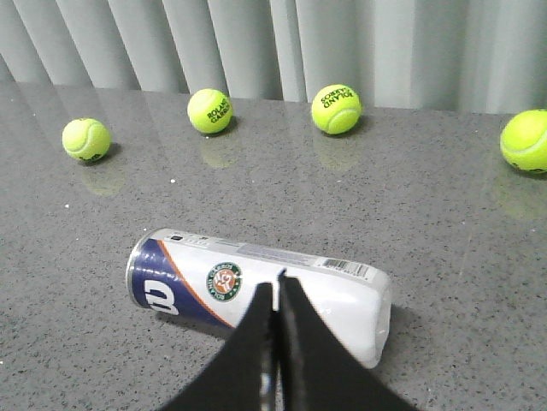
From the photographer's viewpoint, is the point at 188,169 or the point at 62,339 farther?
the point at 188,169

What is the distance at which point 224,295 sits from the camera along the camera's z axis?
0.31 m

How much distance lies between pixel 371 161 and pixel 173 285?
313mm

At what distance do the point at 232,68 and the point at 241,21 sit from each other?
0.09m

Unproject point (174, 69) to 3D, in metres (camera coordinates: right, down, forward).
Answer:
(-0.190, -0.248, 0.836)

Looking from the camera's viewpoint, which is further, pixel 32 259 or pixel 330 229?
pixel 32 259

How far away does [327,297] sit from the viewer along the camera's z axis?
28.0 cm

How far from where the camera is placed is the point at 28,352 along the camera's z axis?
1.271 feet

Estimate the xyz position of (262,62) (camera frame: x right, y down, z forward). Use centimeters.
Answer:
(-1.4, -22.7, 72.3)

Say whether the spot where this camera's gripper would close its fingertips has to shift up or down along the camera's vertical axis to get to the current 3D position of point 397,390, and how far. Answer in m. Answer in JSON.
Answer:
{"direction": "down", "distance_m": 0.106}

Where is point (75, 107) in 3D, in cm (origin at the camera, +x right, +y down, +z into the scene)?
(-40.4, -18.2, 87.7)

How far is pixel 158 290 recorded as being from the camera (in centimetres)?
33.6

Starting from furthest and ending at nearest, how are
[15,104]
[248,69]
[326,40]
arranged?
[15,104]
[248,69]
[326,40]

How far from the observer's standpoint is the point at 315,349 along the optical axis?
3.08 inches

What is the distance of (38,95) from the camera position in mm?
979

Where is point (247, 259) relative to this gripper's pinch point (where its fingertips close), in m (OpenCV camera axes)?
(-0.021, 0.016, 0.200)

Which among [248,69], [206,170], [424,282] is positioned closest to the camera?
[424,282]

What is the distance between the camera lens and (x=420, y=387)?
30.0cm

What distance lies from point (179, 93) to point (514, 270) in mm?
668

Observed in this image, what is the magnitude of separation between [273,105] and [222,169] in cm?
19.2

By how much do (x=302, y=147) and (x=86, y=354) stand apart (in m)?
0.37

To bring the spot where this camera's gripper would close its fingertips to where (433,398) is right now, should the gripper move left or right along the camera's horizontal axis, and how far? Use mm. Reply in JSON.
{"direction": "right", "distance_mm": 109}

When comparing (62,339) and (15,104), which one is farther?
(15,104)

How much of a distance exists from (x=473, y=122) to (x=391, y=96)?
127mm

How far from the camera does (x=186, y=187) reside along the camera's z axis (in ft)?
1.85

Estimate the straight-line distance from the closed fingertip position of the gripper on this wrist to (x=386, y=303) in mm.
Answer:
195

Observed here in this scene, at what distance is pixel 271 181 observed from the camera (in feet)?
1.78
